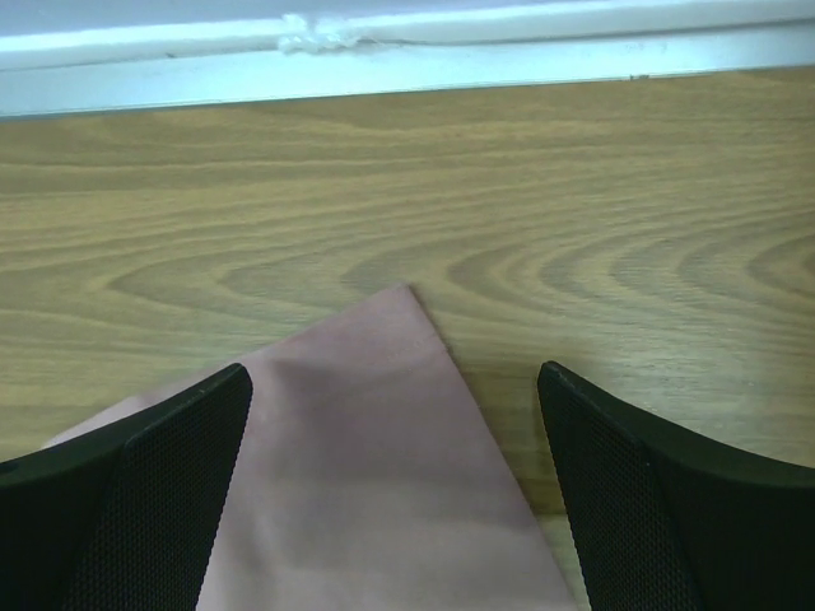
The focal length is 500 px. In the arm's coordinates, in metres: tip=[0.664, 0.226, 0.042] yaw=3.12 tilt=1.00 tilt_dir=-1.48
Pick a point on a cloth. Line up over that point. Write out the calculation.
Cloth: pixel (375, 499)
Going straight down, the gripper lands at: (401, 373)
Error right in the image ≈ -0.009 m
Error up in the image ≈ -0.041 m
Image right, in the arm's axes = (cos(yaw), sin(yaw)) = (cos(3.12), sin(3.12)) = (-1.000, 0.022)
Image up, in the arm's axes = (-sin(yaw), cos(yaw)) = (-0.022, -1.000)
Move = error right × image right + error up × image up = -0.009 × (-1.000, 0.022) + (-0.041) × (-0.022, -1.000) = (0.010, 0.041) m
Goal = tip + move = (0.664, 0.226) + (0.010, 0.041) = (0.674, 0.267) m
Length of the move = √(0.010² + 0.041²) = 0.042 m
Already lined up (within 0.02 m)? 0.042 ≥ 0.02, so no
